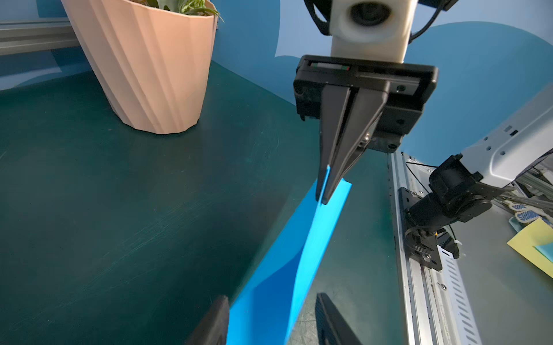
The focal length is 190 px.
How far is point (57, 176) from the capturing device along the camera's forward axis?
24.9cm

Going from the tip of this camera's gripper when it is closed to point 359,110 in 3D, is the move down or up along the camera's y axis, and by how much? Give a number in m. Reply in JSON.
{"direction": "up", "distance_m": 0.099}

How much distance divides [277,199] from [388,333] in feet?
0.77

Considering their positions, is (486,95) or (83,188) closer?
(83,188)

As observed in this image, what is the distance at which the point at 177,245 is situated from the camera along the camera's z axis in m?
0.24

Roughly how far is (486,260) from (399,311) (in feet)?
1.00

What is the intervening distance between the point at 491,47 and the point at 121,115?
0.77 m

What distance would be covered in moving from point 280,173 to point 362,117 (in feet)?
0.81

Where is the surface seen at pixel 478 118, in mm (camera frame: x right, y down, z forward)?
(541, -156, 508)

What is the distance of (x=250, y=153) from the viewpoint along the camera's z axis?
0.39 meters

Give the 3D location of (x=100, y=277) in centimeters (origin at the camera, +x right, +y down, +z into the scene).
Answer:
(-18.2, 9.4, 20.2)

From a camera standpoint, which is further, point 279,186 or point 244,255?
point 279,186

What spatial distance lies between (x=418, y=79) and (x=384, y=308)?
11.17 inches

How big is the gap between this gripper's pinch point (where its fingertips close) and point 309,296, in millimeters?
191

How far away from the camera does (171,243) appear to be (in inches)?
9.56

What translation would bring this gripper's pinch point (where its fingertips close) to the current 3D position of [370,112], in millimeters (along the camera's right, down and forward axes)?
(68, -96, 41)

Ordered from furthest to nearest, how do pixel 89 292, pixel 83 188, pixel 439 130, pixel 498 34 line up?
pixel 439 130 → pixel 498 34 → pixel 83 188 → pixel 89 292

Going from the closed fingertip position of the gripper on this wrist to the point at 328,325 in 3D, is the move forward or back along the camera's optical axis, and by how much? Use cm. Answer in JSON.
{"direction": "back", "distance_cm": 2.5}

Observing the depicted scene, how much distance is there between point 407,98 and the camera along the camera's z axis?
14.8 cm

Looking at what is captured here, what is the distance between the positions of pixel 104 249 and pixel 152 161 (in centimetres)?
13.3

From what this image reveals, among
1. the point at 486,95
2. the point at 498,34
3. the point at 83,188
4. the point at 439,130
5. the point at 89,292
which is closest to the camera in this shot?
the point at 89,292

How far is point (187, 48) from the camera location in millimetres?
262

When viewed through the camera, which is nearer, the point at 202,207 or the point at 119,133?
the point at 202,207

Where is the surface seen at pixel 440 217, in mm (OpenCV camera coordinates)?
(302, 61, 348)

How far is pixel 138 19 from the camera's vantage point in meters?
0.22

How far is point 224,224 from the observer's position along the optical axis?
279 mm

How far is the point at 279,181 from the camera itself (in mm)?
364
